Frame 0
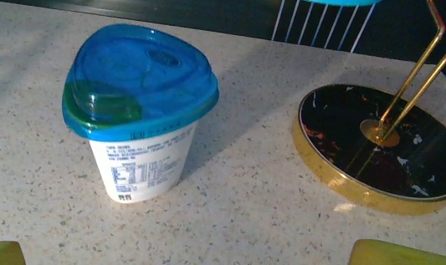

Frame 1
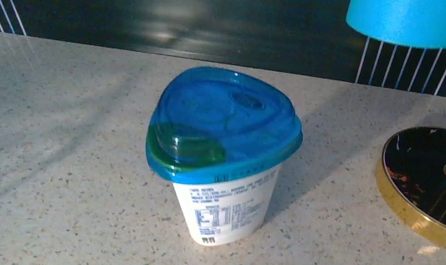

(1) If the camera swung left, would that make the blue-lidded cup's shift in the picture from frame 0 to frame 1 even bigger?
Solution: yes
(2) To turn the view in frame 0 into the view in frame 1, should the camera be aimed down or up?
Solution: up
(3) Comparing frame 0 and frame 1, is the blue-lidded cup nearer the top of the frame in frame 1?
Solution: no
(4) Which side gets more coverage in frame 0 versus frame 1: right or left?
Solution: right
